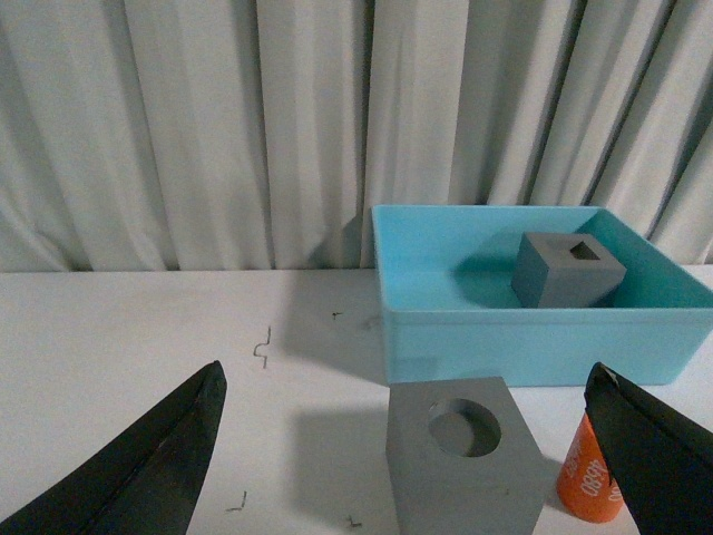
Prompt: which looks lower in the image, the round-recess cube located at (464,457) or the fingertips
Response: the round-recess cube located at (464,457)

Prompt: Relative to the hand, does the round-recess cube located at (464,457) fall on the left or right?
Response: right

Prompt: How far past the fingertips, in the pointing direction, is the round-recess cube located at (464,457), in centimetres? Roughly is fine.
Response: 11 cm

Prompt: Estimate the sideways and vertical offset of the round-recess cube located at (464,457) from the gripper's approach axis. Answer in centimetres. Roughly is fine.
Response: right 6 cm, down 18 cm

